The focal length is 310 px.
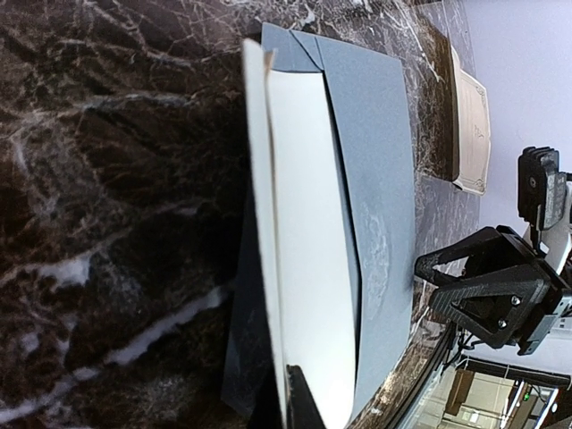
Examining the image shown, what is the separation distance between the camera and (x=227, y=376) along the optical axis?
88 mm

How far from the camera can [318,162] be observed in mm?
112

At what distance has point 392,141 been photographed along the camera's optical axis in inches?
6.48

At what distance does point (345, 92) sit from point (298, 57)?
3.2 cm

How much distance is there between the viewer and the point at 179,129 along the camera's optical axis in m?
0.071

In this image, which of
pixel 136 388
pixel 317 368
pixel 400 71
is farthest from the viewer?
pixel 400 71

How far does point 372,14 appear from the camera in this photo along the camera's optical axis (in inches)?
5.65

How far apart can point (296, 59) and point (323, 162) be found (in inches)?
1.55

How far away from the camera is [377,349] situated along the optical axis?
176mm

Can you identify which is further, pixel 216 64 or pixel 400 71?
pixel 400 71

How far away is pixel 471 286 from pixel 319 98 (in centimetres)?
15.4

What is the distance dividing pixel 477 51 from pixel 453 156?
54.3cm

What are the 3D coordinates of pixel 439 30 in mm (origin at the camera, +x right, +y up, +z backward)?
(183, 211, -273)

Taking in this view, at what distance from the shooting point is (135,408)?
6.5cm

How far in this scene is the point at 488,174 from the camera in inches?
23.87

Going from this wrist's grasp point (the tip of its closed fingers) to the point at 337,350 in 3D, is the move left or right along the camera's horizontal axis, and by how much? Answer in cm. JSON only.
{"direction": "right", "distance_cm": 2.6}

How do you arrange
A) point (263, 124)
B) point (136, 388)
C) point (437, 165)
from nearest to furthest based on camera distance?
point (136, 388) → point (263, 124) → point (437, 165)

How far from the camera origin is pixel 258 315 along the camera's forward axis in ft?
0.303

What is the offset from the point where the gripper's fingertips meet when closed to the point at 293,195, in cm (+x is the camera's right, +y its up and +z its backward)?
(0.3, 6.1, -0.8)

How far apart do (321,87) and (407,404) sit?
1.150 ft

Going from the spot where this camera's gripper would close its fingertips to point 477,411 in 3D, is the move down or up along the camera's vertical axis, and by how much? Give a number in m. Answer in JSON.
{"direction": "down", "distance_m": 3.251}

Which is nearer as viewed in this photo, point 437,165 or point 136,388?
point 136,388

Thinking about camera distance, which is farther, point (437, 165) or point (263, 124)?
point (437, 165)

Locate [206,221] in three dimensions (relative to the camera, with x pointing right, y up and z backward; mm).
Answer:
(-19, -1, -80)

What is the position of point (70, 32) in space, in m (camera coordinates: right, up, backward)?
(-0.044, 0.039, -0.047)

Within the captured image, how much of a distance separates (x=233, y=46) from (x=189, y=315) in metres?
0.077

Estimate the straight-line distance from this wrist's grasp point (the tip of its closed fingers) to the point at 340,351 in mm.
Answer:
56
